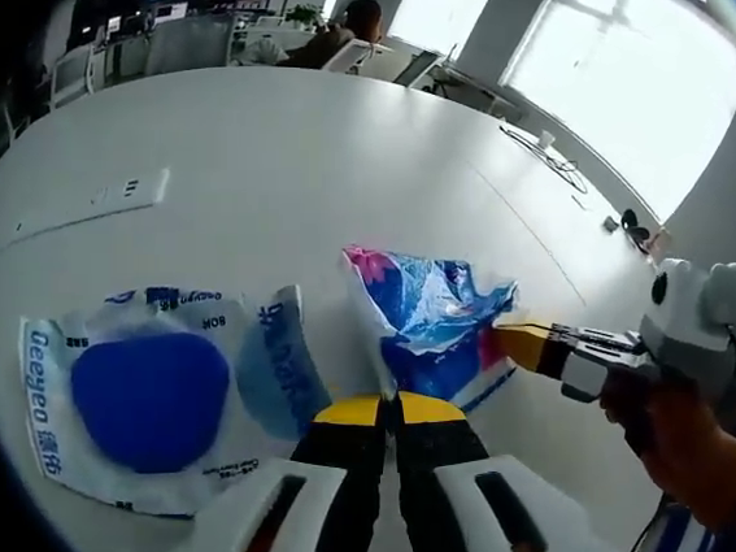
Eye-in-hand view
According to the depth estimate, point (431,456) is 67 millimeters from the camera.
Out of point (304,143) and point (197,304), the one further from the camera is point (304,143).
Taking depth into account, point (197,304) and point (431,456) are 150 millimeters apart.
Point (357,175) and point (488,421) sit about 273 millimeters from each other.
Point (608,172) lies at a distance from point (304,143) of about 1998 millimeters.
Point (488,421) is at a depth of 159 millimeters.
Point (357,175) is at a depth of 297 millimeters.
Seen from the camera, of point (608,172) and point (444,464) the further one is point (608,172).
